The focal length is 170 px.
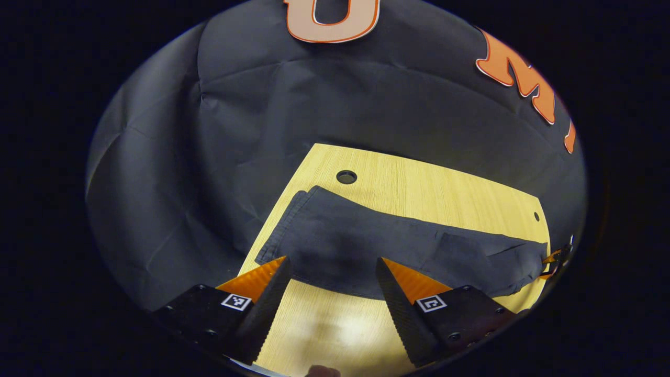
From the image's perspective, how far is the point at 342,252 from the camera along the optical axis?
0.792 feet

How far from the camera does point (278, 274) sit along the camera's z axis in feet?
0.339

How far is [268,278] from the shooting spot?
3.72 inches

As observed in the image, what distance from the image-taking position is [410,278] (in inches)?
3.63

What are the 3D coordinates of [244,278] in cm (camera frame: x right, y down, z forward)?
(-6.2, 6.8, 8.9)

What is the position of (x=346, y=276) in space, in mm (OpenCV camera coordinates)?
(18, 140, 214)

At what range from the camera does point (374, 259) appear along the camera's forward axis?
23.2cm

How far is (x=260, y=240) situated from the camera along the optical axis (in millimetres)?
253

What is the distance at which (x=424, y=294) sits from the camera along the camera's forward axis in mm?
69

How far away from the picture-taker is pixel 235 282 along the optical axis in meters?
0.080

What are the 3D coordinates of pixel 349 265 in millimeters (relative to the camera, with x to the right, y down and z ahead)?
(22, 125, 226)

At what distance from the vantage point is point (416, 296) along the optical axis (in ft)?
0.225
